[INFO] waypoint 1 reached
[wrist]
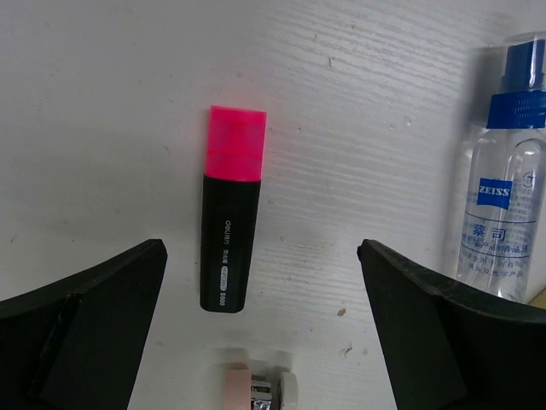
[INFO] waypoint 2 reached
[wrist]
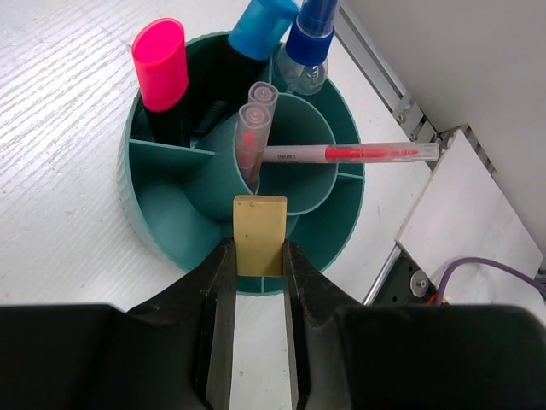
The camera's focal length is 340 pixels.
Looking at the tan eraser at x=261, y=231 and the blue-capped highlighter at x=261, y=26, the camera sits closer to the tan eraser.
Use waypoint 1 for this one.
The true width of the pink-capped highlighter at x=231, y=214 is 2.7 cm.
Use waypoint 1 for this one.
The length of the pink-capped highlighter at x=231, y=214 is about 10.4 cm.
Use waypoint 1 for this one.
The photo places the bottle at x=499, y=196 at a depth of 15.6 cm.
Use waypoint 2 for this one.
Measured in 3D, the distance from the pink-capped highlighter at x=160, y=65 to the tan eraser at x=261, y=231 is 7.7 cm.
